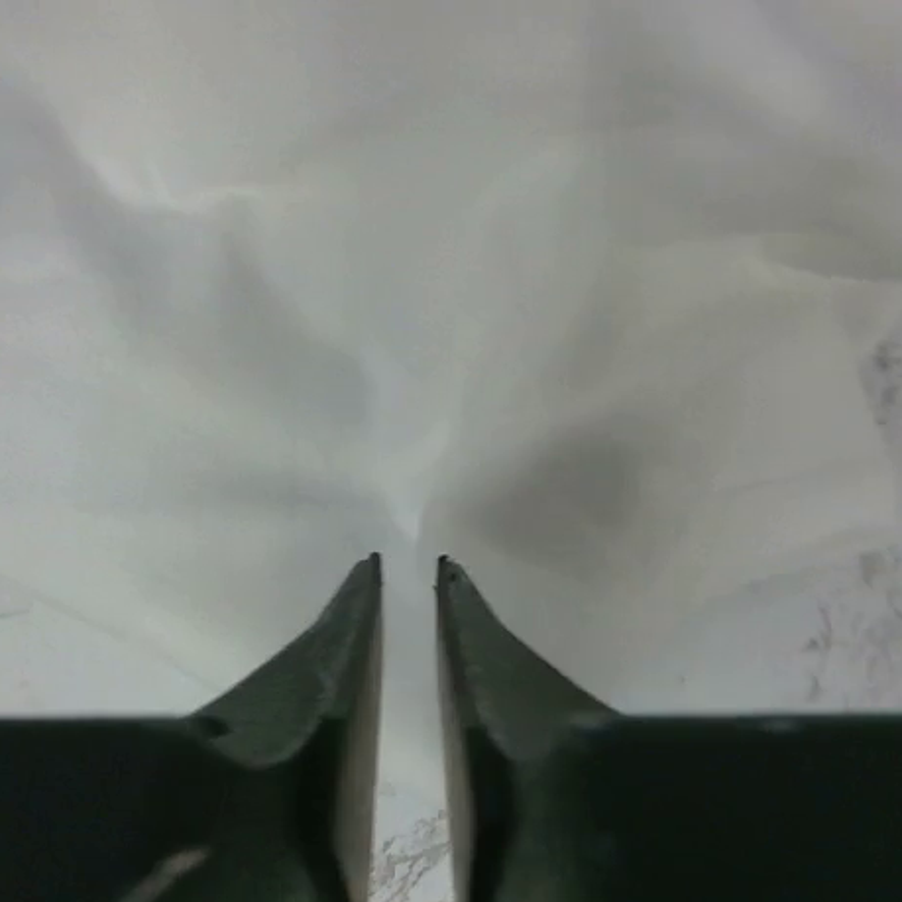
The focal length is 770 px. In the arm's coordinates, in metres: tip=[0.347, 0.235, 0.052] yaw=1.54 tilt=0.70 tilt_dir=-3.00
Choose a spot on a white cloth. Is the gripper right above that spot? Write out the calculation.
White cloth: at (197, 303)
Where the gripper would land: (431, 535)
Error right in the picture ≈ -0.049 m
Error up in the picture ≈ 0.055 m
Picture right, in the arm's axes = (cos(yaw), sin(yaw)) = (cos(1.54), sin(1.54)) = (0.031, 1.000)
Picture up, in the arm's axes = (-sin(yaw), cos(yaw)) = (-1.000, 0.031)
Move = error right * picture right + error up * picture up = -0.049 * (0.031, 1.000) + 0.055 * (-1.000, 0.031) = (-0.057, -0.047) m
Target = tip + move = (0.347, 0.235) + (-0.057, -0.047) = (0.290, 0.188) m
Length of the move = sqrt((-0.057)^2 + (-0.047)^2) = 0.074 m
Lined up (within 0.02 m)? 0.074 >= 0.02, so no
